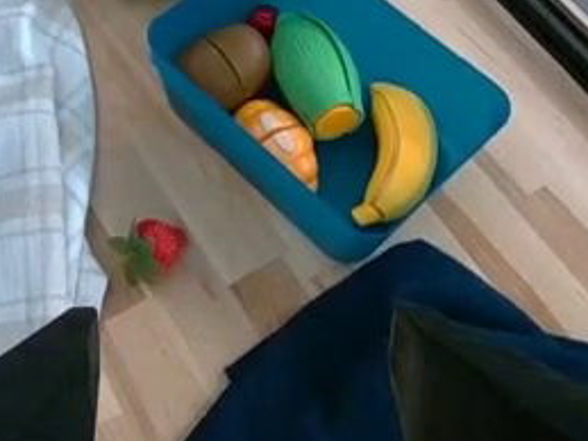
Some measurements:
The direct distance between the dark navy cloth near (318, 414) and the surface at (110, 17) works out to 11.9 inches.
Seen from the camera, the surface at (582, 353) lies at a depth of 16.5 inches.
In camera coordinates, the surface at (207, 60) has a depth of 17.6 inches.
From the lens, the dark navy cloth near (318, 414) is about 16.0 inches away.
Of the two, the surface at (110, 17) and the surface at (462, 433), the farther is the surface at (110, 17).
